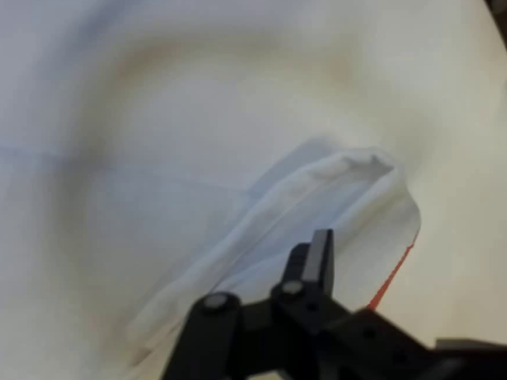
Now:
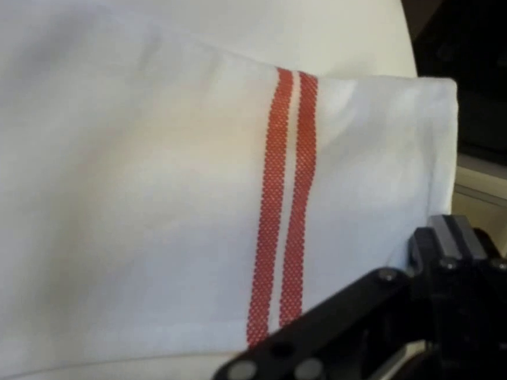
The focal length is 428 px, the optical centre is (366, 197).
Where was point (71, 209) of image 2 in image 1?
hidden
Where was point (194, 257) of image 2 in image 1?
hidden
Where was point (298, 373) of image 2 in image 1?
on the gripper
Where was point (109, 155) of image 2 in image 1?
hidden
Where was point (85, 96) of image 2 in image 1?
hidden
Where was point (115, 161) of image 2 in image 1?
hidden
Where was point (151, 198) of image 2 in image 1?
hidden
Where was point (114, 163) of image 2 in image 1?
hidden
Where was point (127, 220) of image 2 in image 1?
hidden
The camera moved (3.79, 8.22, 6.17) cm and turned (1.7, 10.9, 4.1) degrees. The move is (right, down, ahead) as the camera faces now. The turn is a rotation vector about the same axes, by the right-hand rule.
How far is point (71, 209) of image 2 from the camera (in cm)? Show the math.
Same point in image 1: hidden, so can't triangulate
Estimated depth ≈ 14.2 cm
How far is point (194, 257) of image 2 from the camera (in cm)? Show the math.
Same point in image 1: hidden, so can't triangulate
Estimated depth ≈ 16.7 cm
